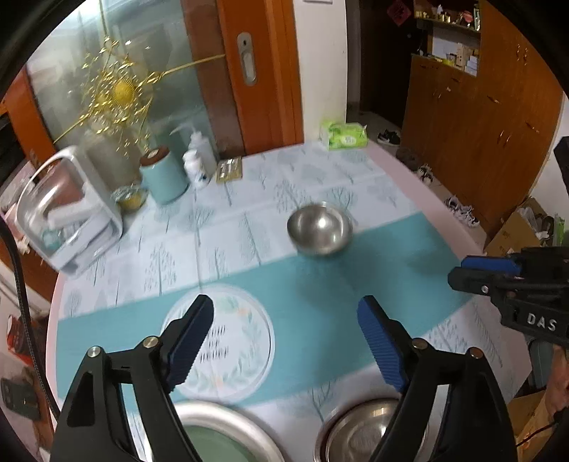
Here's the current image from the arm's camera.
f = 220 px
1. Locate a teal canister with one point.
[164, 177]
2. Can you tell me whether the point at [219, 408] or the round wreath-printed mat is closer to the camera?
The point at [219, 408].
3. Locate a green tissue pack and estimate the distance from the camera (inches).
[345, 135], 23 in
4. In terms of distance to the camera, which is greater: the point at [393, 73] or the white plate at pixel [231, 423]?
The point at [393, 73].
